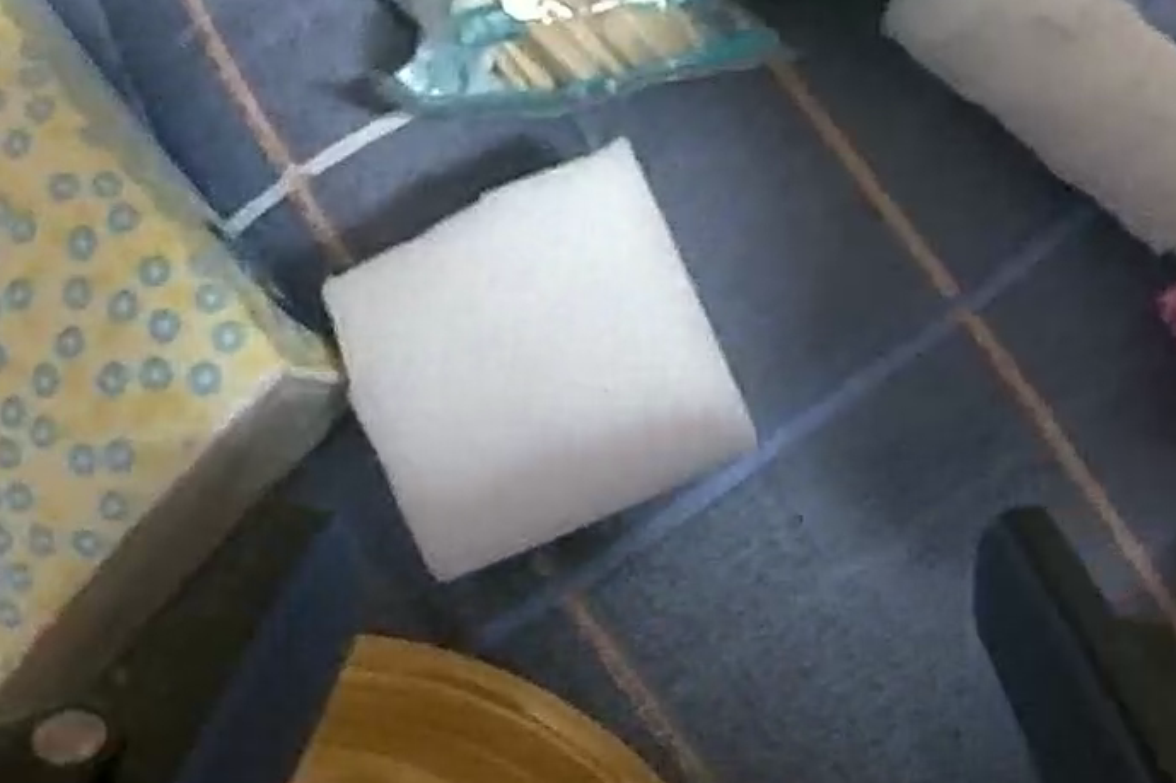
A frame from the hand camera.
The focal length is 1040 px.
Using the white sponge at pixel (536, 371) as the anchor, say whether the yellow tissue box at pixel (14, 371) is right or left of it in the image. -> left
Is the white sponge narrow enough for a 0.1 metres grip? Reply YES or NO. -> YES
